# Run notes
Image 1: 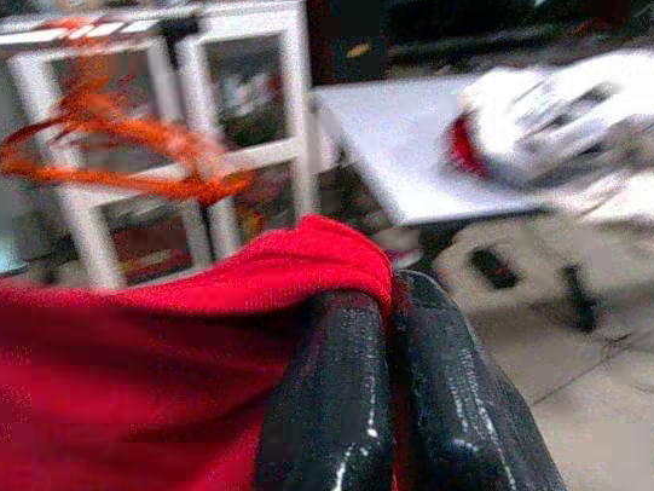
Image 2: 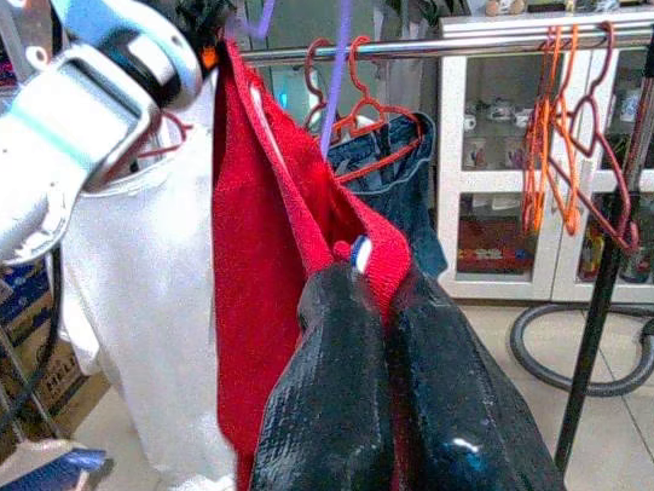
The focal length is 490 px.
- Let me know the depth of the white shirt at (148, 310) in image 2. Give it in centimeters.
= 77.8
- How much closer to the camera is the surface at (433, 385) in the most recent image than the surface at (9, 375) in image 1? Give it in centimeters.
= 3.9
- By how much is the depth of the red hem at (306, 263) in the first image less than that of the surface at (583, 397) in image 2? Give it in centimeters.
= 68.9
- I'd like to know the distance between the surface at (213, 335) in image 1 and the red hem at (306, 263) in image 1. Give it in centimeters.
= 2.4
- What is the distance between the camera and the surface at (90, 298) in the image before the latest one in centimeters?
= 9.5
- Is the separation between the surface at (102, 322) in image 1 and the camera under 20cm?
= yes
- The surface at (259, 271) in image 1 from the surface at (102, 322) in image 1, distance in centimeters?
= 3.2
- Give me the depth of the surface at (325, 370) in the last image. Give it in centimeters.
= 6.2
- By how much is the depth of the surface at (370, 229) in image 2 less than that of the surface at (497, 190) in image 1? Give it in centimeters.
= 51.4
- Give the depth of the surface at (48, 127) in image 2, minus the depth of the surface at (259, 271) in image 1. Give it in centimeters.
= 15.0
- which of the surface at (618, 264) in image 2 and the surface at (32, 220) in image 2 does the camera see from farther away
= surface at (618, 264) in image 2
